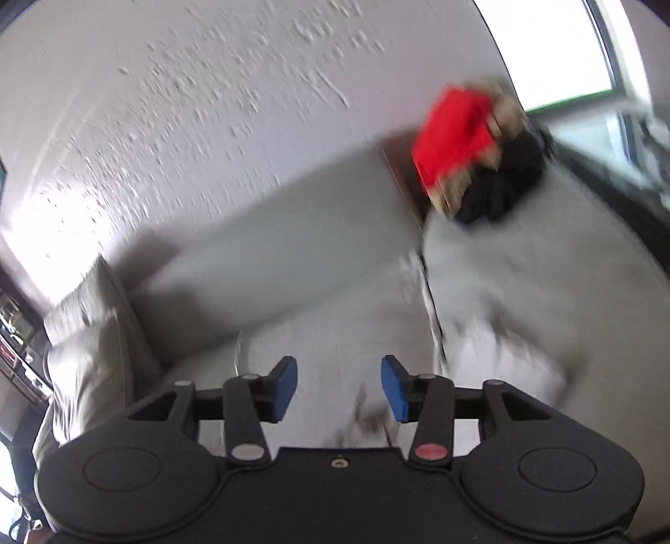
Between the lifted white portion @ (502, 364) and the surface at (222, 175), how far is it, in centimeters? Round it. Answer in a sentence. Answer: The distance of the surface at (222, 175) from the lifted white portion @ (502, 364) is about 78 cm.
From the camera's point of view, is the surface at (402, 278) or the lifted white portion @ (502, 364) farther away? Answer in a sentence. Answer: From the camera's viewpoint, the farther of the lifted white portion @ (502, 364) and the surface at (402, 278) is the surface at (402, 278).
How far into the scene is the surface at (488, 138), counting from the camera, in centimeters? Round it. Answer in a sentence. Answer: The surface at (488, 138) sits 42 cm from the camera.
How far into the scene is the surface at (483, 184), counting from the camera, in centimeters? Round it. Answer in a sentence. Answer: From where the picture was taken, the surface at (483, 184) is about 44 cm away.
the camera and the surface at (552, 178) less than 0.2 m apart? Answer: No
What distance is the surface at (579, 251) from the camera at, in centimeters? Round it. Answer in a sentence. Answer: The range from the camera to the surface at (579, 251) is 30 cm.
